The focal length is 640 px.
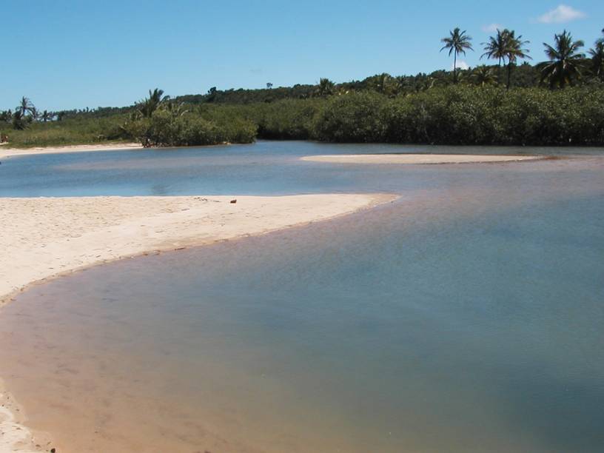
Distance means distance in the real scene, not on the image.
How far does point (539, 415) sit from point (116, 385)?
14.3 ft

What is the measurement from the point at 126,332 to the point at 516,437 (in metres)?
5.27

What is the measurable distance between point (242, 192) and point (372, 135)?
152 feet

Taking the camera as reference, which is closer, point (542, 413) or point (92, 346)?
point (542, 413)

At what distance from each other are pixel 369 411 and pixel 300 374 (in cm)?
119

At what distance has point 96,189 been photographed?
28333 millimetres

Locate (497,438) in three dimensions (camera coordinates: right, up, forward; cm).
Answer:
(176, -191, 579)

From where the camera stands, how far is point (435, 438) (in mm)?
5781

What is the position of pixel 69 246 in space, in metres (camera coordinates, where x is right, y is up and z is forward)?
(-4.99, -0.44, 13.78)

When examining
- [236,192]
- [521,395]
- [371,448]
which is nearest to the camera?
[371,448]

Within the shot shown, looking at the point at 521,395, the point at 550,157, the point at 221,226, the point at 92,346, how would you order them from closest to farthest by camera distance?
the point at 521,395 < the point at 92,346 < the point at 221,226 < the point at 550,157

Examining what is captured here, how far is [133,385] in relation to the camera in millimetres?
6958

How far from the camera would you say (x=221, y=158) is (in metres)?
49.6

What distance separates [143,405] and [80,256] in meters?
7.30

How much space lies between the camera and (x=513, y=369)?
7.32 metres

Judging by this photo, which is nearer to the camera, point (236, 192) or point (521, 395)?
point (521, 395)

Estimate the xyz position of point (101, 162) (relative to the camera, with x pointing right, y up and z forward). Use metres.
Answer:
(-15.51, 4.96, 49.82)

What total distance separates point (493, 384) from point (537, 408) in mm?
625

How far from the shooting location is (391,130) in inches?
2640

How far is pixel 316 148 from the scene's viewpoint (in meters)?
63.2

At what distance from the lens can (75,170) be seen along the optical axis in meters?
41.8

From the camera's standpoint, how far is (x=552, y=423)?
19.9 feet

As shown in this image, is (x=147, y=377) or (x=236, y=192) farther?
(x=236, y=192)
